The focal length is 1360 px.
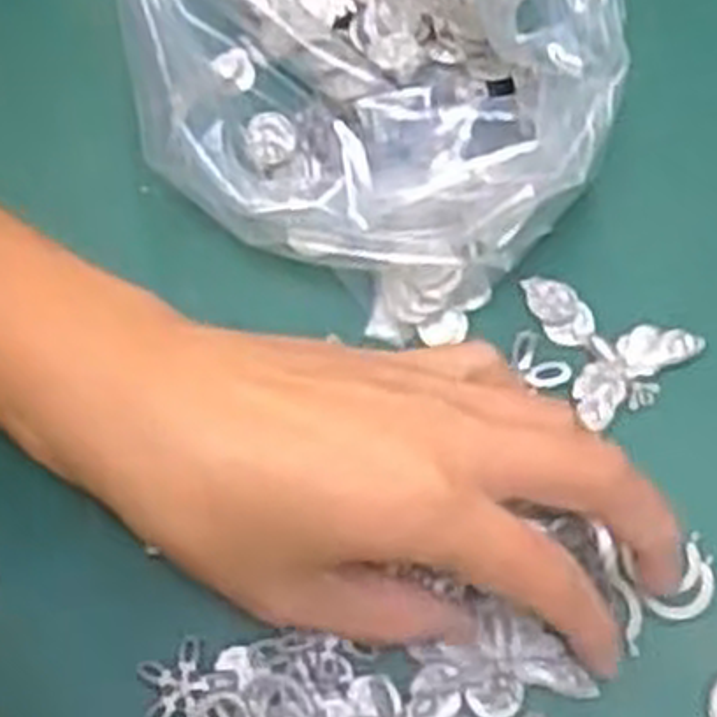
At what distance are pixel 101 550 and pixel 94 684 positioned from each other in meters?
0.034

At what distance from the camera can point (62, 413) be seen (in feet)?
0.997

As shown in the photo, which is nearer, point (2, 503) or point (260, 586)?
point (260, 586)

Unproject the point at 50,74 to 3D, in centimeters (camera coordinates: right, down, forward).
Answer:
(-9.7, -8.9, 41.6)

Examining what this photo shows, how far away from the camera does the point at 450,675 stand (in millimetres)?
357

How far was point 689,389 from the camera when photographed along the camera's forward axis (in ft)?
1.313

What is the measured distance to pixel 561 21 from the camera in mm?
337

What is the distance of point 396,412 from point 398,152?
0.114m

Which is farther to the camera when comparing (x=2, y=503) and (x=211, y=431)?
(x=2, y=503)

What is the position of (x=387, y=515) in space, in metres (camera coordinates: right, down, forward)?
(0.006, 0.034, 0.299)

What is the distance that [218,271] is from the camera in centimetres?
40.7

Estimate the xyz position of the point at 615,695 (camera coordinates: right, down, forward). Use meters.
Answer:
(0.065, 0.086, 0.365)

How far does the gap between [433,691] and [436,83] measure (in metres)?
0.169

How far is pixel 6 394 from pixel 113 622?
0.252 ft

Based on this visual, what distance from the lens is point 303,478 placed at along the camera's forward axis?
300 millimetres

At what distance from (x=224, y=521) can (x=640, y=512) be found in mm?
99

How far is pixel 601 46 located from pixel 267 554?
0.152 metres

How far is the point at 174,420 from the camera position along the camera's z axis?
11.87 inches

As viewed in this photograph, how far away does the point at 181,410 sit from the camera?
30.2 cm

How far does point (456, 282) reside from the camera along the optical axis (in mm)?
391
